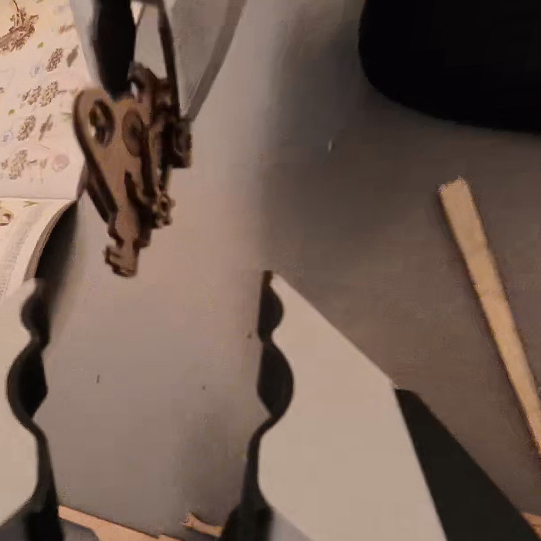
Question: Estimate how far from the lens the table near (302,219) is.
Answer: Approximately 202 mm.

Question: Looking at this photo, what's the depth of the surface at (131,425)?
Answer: Roughly 178 mm from the viewpoint.

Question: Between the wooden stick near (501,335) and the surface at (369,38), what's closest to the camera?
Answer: Looks like the wooden stick near (501,335).

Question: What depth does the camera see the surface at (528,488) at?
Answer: About 152 mm.

